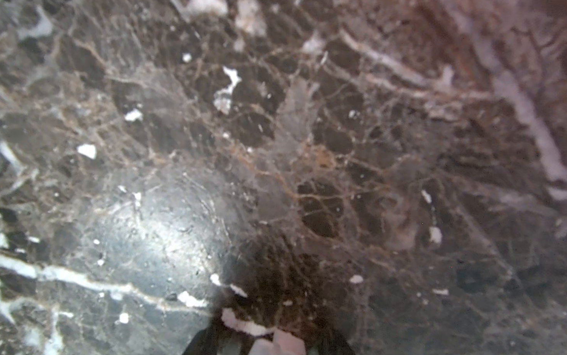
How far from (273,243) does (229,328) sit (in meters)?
0.037

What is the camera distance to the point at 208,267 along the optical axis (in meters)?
0.090

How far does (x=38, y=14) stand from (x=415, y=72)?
115 millimetres

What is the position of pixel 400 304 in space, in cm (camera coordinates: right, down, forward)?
(4.1, 4.2, 9.3)

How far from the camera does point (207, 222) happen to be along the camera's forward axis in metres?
0.088

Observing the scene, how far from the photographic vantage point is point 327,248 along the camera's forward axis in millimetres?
89

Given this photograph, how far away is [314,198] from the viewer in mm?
87

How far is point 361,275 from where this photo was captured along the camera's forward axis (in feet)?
0.298

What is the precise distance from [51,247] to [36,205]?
0.015m

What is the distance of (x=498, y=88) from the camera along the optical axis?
0.270 feet

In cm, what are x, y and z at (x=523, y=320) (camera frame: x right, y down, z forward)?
(8.3, 4.7, 9.4)

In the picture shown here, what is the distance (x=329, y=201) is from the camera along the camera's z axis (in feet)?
0.285

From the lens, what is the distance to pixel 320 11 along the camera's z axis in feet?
0.258

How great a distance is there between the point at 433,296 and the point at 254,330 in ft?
0.213

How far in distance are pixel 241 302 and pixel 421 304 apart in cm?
6.4

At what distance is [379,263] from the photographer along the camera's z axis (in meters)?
0.090

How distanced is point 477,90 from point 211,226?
0.091 m

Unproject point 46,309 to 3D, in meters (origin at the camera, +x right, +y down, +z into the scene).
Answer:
(-0.094, 0.048, 0.092)
